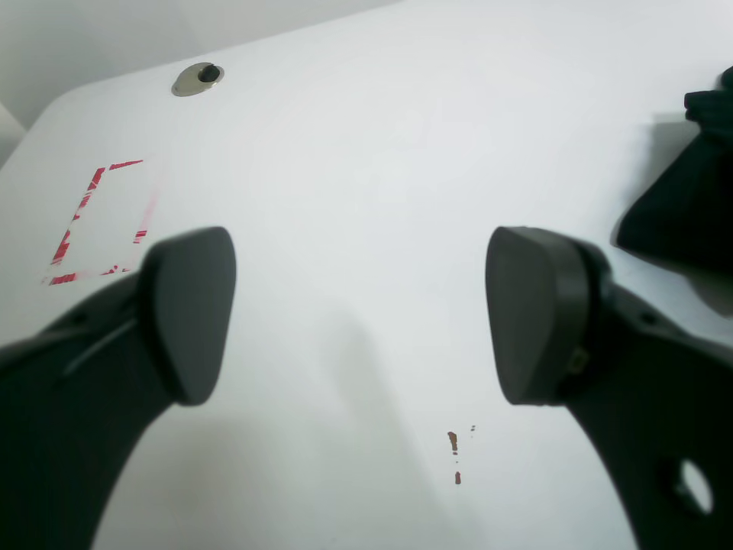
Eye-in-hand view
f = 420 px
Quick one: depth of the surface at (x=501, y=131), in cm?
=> 33.0 centimeters
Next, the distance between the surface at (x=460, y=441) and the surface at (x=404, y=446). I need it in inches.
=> 1.1 inches
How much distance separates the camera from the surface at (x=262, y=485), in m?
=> 0.204 meters
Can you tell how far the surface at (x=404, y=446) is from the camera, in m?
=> 0.199 meters
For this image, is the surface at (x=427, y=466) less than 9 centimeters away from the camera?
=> no
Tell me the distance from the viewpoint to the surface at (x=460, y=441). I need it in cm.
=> 19.4 centimeters
